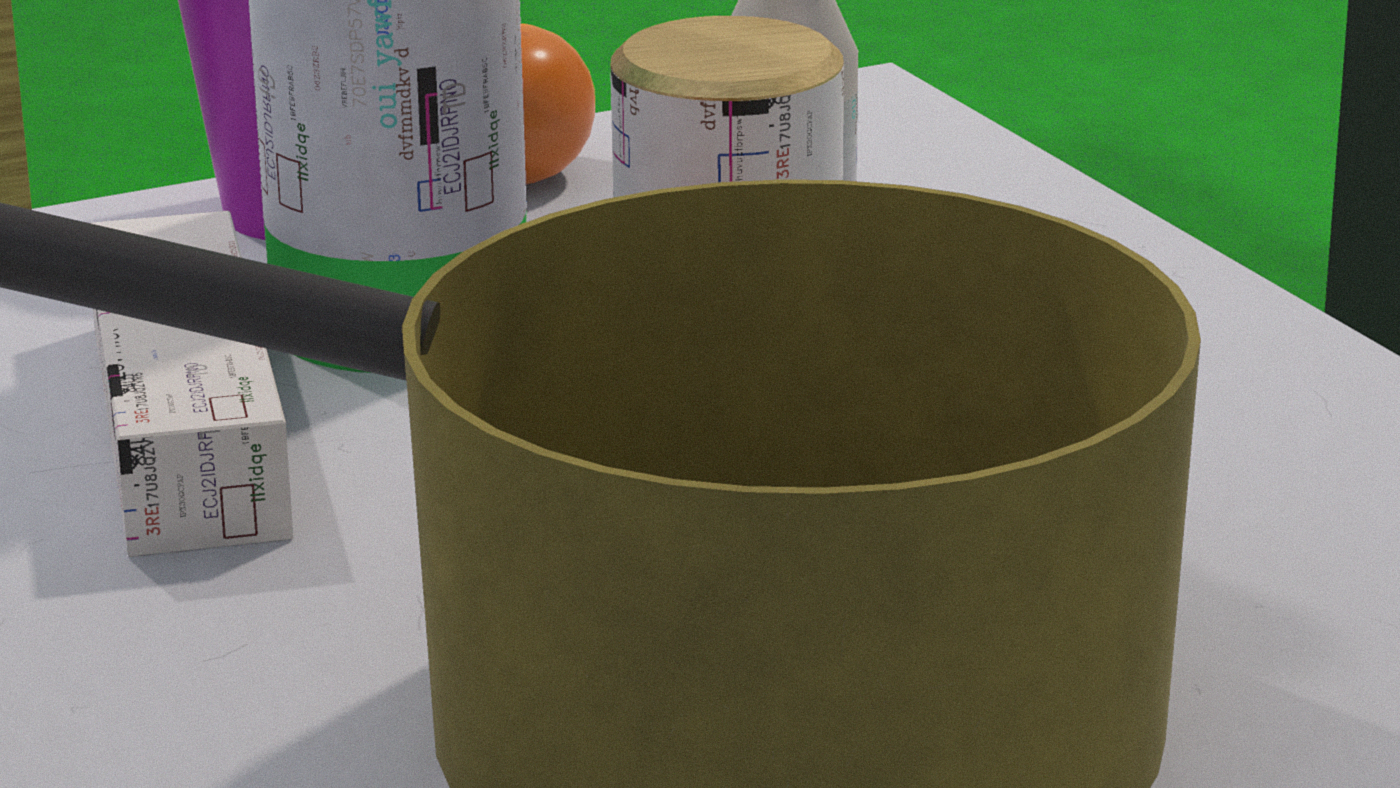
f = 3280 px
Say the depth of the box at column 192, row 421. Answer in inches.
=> ~37.6 inches
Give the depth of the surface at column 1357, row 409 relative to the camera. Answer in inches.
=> ~41.3 inches
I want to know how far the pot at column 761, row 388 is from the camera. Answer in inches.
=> ~36.9 inches
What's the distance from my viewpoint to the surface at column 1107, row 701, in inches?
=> ~31.4 inches
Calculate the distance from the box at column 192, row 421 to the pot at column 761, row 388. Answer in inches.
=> ~6.5 inches
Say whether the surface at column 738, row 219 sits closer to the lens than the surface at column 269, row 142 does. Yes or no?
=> yes
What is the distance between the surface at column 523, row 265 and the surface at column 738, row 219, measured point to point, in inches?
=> ~2.6 inches
